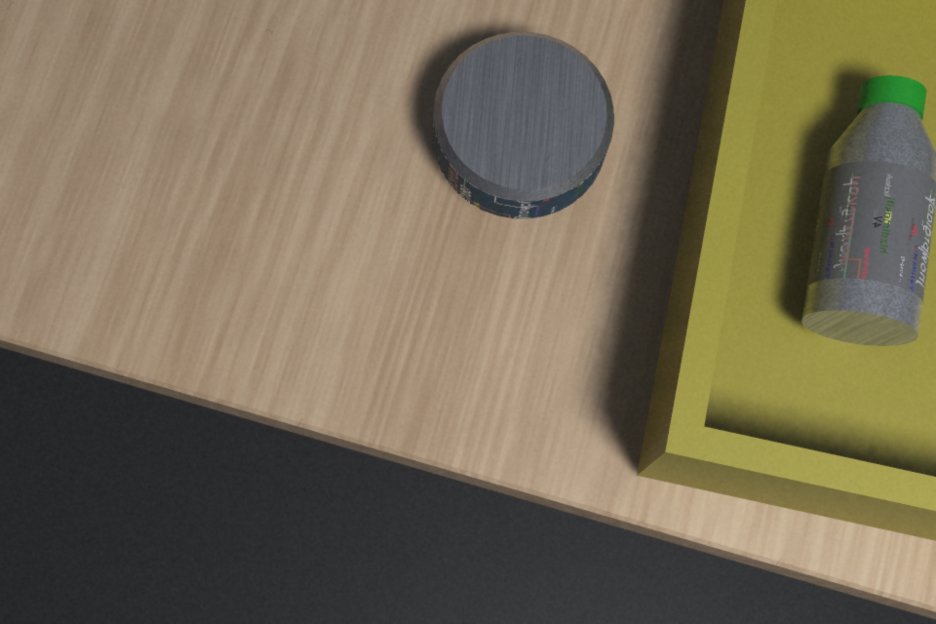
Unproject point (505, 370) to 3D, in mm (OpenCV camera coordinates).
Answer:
(18, 28, 617)

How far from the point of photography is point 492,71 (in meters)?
0.62

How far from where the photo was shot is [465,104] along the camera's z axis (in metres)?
0.61

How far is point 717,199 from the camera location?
561mm

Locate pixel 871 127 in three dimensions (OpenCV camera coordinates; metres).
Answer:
(0.185, -0.085, 0.602)

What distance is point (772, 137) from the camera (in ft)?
2.12

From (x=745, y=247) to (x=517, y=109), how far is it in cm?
12.9

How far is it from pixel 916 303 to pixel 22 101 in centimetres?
43.2

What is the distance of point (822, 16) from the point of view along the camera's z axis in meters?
0.66

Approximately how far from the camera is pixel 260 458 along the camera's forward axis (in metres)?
1.32

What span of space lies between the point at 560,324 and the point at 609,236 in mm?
50

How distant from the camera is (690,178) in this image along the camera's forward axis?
2.110 ft

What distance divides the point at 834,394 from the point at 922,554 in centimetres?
8.2

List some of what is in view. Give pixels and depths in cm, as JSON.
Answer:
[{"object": "can", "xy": [522, 125], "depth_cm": 61.0}]

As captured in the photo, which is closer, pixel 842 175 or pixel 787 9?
pixel 842 175

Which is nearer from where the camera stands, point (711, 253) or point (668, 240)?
point (711, 253)

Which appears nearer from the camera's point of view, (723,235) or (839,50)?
(723,235)

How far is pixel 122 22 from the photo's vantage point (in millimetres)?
655
